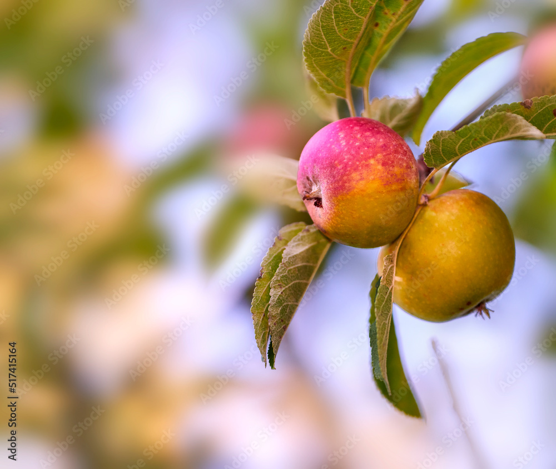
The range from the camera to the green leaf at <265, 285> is 11.0 in.
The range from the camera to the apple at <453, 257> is 10.8 in.
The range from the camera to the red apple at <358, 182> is 10.2 in.
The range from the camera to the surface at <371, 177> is 10.2 in.
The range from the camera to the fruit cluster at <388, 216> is 10.4 in.
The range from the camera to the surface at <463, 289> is 11.0 in.
